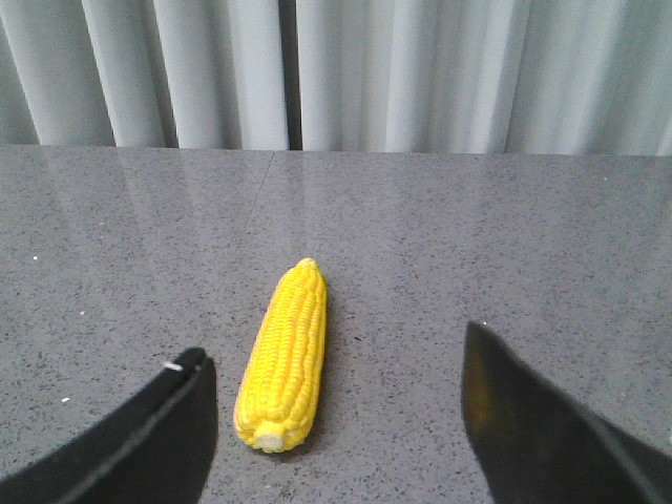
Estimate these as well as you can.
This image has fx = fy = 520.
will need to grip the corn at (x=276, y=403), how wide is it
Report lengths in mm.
48
